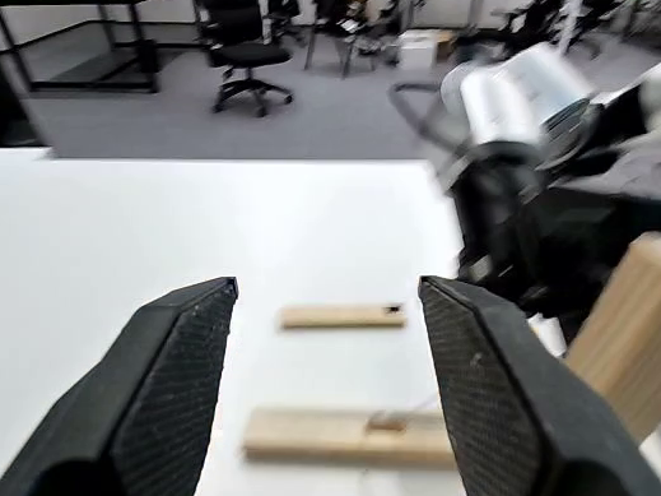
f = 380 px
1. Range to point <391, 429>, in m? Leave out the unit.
0.278
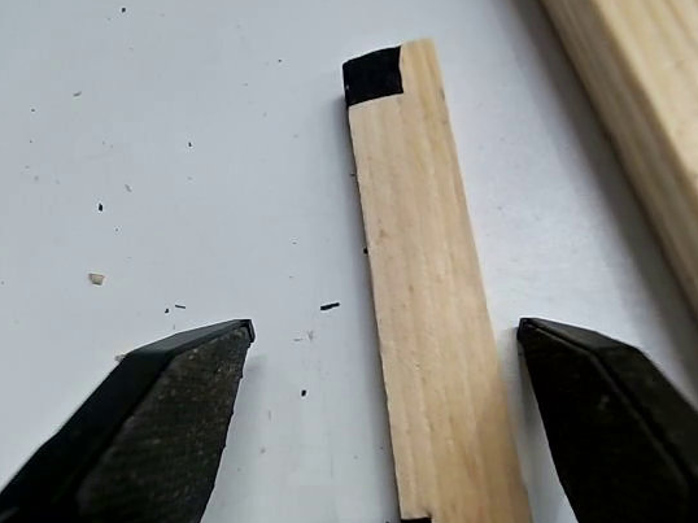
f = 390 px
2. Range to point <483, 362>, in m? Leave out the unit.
0.085
